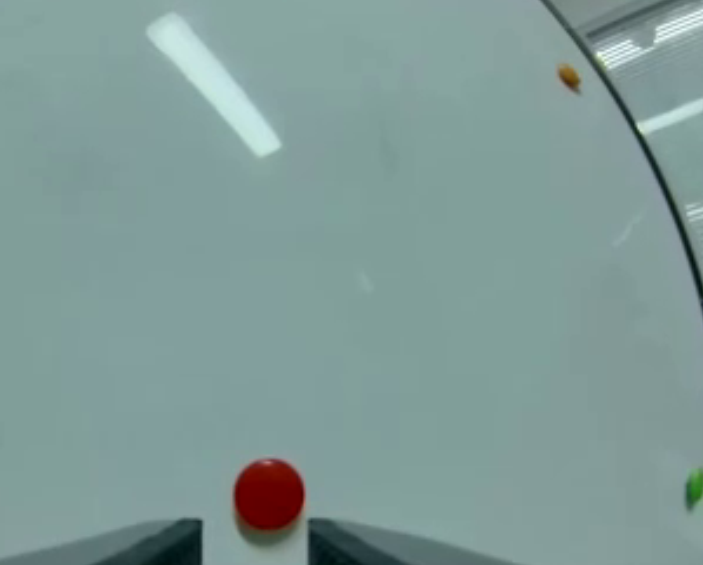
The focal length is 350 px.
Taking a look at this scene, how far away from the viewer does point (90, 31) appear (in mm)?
194

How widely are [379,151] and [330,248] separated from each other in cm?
7.8

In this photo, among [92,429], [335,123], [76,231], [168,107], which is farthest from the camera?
[335,123]

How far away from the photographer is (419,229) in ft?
0.68

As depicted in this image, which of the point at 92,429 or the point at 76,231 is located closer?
the point at 92,429

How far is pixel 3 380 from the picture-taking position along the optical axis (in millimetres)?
106

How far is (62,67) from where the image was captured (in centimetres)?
17.6

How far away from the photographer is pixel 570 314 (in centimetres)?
23.0

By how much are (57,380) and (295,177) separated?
160 millimetres

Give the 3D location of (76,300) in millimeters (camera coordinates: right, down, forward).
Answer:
(-126, 4, 132)

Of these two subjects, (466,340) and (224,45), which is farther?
(224,45)

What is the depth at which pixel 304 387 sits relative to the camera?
15.5 centimetres

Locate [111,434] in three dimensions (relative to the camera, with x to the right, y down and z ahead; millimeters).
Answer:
(-100, 64, 118)

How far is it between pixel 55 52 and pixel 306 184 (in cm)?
21.1

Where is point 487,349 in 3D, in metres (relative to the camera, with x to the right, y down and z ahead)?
(0.076, 0.035, 0.196)

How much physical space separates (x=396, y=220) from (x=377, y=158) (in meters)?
0.04

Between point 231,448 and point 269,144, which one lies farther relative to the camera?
point 269,144

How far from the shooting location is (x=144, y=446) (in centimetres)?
12.1

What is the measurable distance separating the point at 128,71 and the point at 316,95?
12.4 cm

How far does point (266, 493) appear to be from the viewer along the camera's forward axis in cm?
12.6

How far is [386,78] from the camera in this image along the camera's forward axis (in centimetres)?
25.2

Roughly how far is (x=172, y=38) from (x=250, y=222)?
0.537 ft

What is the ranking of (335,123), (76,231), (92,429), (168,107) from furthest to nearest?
1. (335,123)
2. (168,107)
3. (76,231)
4. (92,429)
